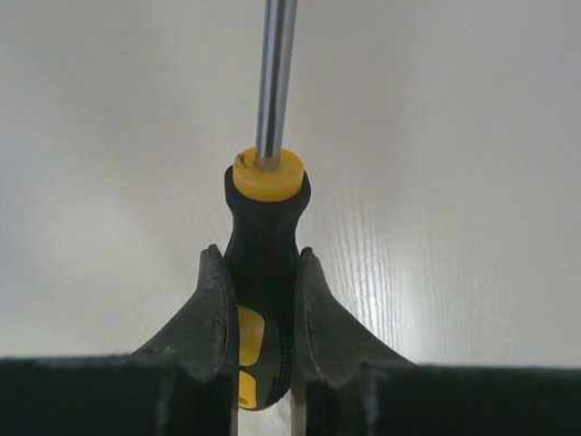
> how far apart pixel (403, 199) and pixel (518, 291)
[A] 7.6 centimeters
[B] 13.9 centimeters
B
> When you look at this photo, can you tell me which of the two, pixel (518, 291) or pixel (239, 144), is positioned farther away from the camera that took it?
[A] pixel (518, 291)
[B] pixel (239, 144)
A
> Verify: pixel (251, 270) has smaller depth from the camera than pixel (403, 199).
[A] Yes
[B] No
A
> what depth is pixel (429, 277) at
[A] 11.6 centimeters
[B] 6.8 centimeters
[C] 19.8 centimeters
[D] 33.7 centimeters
D
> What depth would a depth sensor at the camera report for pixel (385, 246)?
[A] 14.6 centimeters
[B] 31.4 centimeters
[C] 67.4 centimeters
B
